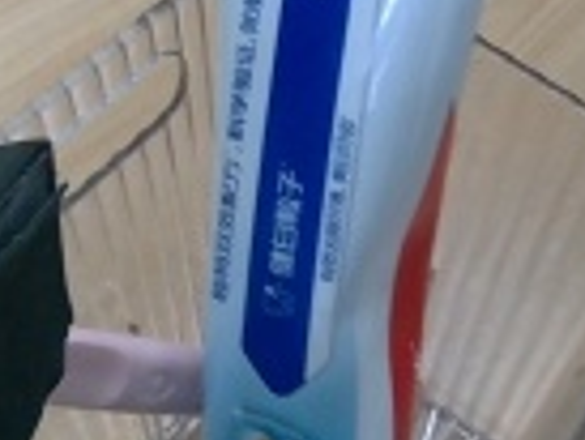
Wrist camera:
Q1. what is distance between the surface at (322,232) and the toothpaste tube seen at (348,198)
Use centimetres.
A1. ~0.6 centimetres

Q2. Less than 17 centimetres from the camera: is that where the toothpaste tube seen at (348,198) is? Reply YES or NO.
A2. YES

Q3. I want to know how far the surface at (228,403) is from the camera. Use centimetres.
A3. ~14.3 centimetres

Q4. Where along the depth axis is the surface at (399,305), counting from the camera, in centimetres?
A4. ~15.0 centimetres

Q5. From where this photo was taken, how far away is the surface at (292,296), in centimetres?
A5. ~13.7 centimetres

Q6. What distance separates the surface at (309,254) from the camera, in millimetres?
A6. ~136 millimetres

